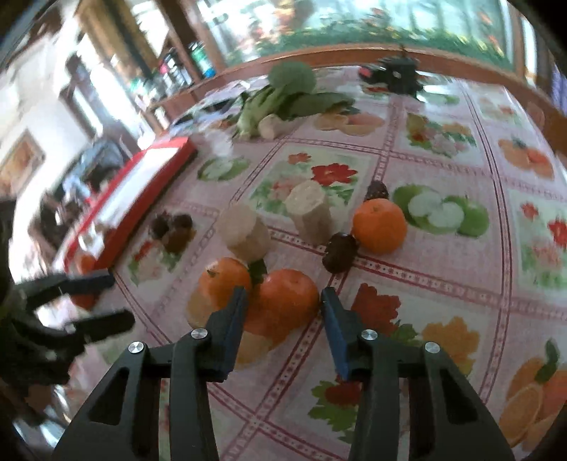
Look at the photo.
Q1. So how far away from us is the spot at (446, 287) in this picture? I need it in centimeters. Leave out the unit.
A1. 10.5

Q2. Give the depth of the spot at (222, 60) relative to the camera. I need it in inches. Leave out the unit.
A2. 42.0

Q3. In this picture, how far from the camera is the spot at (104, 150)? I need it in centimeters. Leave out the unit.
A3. 255.2

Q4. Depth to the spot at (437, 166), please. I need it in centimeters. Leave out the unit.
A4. 15.8

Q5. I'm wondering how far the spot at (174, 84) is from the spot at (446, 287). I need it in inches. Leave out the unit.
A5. 78.1

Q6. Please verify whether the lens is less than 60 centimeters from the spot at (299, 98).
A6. Yes.

